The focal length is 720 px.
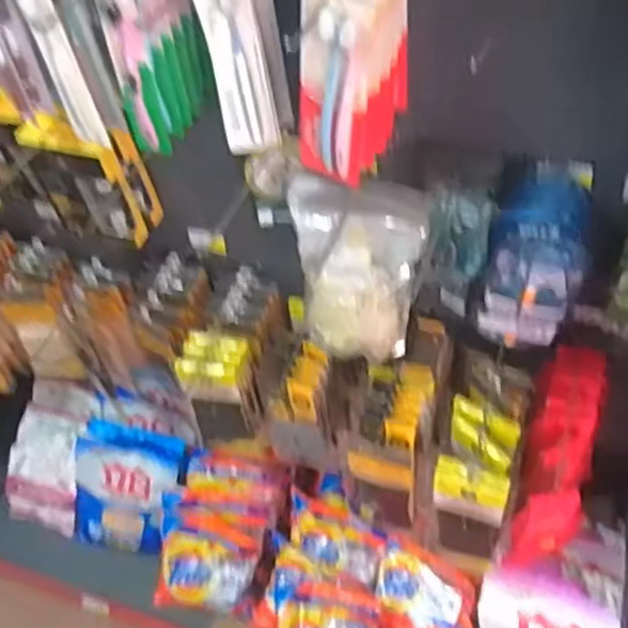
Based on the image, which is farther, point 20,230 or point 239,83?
point 20,230

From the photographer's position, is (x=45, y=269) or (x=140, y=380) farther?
(x=140, y=380)

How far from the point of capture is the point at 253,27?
70.5cm

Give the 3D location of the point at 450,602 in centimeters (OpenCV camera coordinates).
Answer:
(21.9, 46.4, 117.9)

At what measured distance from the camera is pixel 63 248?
3.945ft

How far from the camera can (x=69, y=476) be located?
1.388m

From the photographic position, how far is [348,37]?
0.593 m

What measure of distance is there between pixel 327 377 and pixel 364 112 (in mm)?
453

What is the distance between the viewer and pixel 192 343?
1.041 meters

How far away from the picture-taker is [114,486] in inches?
53.83

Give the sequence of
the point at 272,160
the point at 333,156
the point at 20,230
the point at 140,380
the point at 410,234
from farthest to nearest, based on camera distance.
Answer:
the point at 140,380 > the point at 20,230 > the point at 272,160 > the point at 410,234 > the point at 333,156

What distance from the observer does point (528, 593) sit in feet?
3.721

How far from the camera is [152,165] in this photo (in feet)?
3.381

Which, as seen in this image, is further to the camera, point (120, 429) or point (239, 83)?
point (120, 429)

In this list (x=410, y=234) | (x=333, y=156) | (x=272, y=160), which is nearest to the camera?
(x=333, y=156)

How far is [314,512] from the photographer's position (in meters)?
1.286

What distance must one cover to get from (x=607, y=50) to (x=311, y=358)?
0.532 metres

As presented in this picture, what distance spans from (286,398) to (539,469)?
348 mm

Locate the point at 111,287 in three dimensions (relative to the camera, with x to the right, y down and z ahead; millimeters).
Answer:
(-321, -42, 1142)

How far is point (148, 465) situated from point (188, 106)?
2.493 feet

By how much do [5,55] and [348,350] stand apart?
0.521m

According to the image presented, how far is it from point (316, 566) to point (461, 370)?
0.461 meters

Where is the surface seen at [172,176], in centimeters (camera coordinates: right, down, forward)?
(-20.7, -20.1, 104.5)
